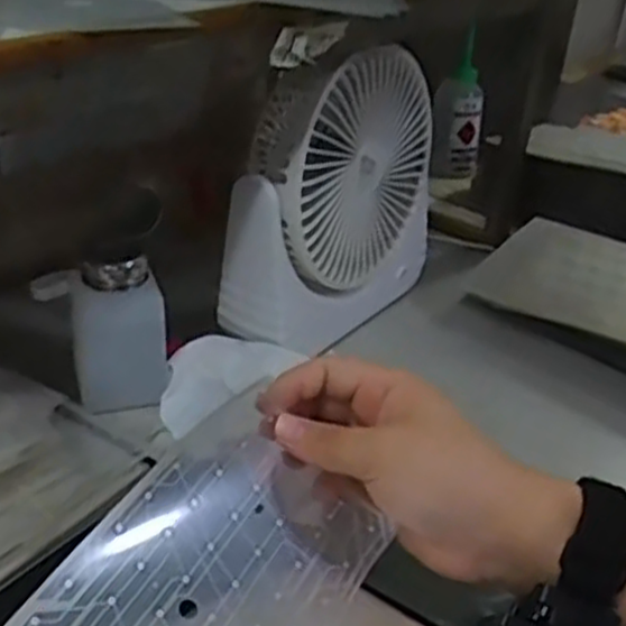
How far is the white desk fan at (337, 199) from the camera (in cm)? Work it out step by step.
Edges: (349, 56), (313, 355)
Real span ≈ 21.0 cm
Apparent span = sqrt((349 - 313)^2 + (355 - 56)^2) = 301 px
Focal length ≈ 860 px
Depth = focal length * real span / apparent span = 860 * 21.0 / 301 = 60.0 cm
